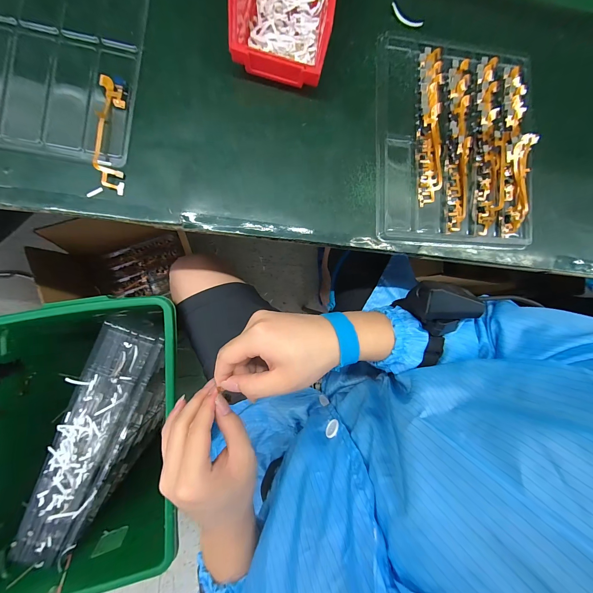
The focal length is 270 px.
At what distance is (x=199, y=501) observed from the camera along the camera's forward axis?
209mm

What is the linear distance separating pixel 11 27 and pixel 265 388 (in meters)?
0.486

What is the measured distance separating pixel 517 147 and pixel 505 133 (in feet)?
0.083

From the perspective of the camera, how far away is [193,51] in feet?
1.095

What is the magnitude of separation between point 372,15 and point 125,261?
856mm

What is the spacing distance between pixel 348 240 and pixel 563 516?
288mm

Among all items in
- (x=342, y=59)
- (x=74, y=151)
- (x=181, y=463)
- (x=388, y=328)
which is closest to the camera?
(x=181, y=463)

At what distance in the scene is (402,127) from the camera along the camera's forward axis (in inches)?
14.38

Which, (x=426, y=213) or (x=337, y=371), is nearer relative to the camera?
(x=426, y=213)

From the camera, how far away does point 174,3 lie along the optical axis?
0.330 meters

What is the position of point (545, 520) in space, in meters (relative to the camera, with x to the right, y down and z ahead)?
(0.122, 0.110, 0.134)

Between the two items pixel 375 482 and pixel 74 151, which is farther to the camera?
pixel 74 151

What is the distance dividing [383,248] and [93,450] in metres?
0.566

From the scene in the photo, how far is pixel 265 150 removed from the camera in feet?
1.115

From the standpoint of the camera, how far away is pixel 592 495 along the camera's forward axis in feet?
0.443

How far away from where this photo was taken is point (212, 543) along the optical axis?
241 millimetres

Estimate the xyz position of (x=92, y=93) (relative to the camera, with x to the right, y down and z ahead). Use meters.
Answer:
(-0.234, -0.233, 0.312)

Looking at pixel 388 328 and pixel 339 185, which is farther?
pixel 339 185

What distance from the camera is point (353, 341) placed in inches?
9.86

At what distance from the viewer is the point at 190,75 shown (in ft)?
1.086

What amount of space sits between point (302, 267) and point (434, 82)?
2.488 feet

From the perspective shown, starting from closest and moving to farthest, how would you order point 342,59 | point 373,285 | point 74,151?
point 74,151, point 342,59, point 373,285

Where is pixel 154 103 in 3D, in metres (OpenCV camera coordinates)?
(-0.167, -0.227, 0.321)
